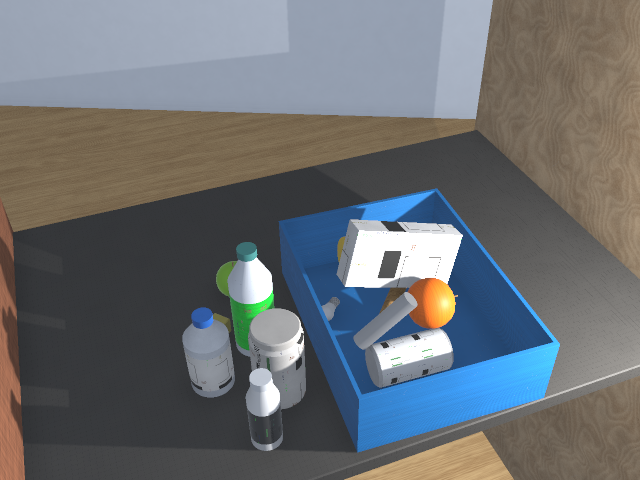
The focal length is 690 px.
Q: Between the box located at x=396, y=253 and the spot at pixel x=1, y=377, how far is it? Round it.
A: 0.60 meters
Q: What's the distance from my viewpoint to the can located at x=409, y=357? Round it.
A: 1.03 meters
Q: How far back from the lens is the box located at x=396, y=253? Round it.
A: 1.07 meters
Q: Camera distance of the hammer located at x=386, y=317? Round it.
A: 1.01 meters
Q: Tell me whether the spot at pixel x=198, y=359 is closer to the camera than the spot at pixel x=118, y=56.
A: yes
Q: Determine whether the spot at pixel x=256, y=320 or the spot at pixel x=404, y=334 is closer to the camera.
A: the spot at pixel x=256, y=320
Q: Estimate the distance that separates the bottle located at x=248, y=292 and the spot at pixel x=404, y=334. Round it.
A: 0.28 meters
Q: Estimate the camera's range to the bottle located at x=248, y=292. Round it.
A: 1.03 meters
